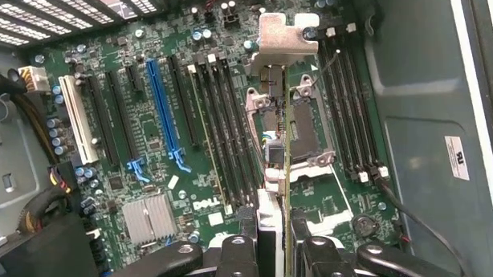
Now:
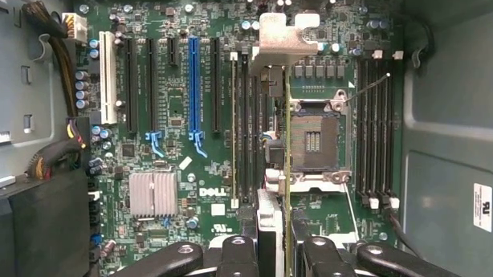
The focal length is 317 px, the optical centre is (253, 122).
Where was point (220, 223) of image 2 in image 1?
[221, 231]
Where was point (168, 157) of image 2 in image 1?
[155, 181]
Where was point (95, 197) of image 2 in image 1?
[95, 236]
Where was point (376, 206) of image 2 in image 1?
[366, 179]
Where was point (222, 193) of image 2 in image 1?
[216, 202]
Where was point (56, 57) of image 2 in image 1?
[23, 112]
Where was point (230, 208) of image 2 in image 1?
[225, 215]
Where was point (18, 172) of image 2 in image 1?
[9, 231]
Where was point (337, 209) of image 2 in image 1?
[330, 190]
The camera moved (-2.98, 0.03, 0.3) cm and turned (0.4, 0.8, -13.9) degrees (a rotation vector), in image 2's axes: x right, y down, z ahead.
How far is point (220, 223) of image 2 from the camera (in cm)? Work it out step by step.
Match in image 1: (221, 231)
Lens distortion: small
Corrected for the turn = (221, 231) rotated by (-0.4, -0.8, 13.9) degrees = (191, 222)
Parallax in x = 191 - 220 = -29 px
Pixels from centre = 191 - 253 = -62 px
Depth = (focal length × move right - pixels from centre × move ahead) / parallax = (317 × (-2.98) - (-62) × 0.3) / (-29) = (-944.66 - (-18.6)) / (-29) = -926.06 / (-29) = 31.9 cm
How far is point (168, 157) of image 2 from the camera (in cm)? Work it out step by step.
Match in image 1: (155, 181)
Lens distortion: small
Corrected for the turn = (155, 181) rotated by (-0.4, -0.8, 13.9) degrees = (138, 158)
Parallax in x = 138 - 168 = -30 px
Pixels from centre = 138 - 253 = -115 px
Depth = (focal length × move right - pixels from centre × move ahead) / parallax = (317 × (-2.98) - (-115) × 0.3) / (-30) = (-944.66 - (-34.5)) / (-30) = -910.16 / (-30) = 30.3 cm
